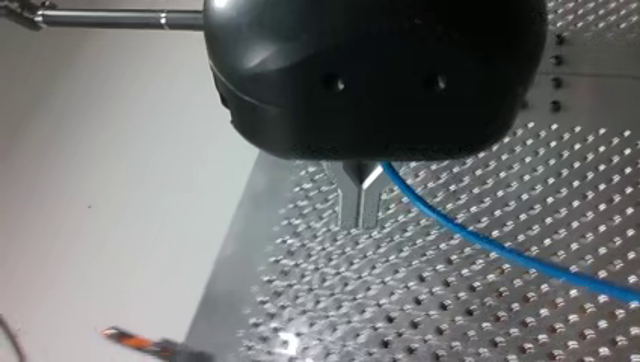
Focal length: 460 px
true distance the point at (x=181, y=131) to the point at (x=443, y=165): 31.0 centimetres
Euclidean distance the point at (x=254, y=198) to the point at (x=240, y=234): 4.1 centimetres
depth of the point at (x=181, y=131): 55.1 centimetres
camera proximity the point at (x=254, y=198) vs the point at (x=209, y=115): the point at (x=254, y=198)
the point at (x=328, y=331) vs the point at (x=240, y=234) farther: the point at (x=240, y=234)
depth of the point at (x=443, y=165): 43.4 centimetres
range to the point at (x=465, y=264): 38.1 centimetres
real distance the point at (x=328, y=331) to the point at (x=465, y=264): 12.6 centimetres
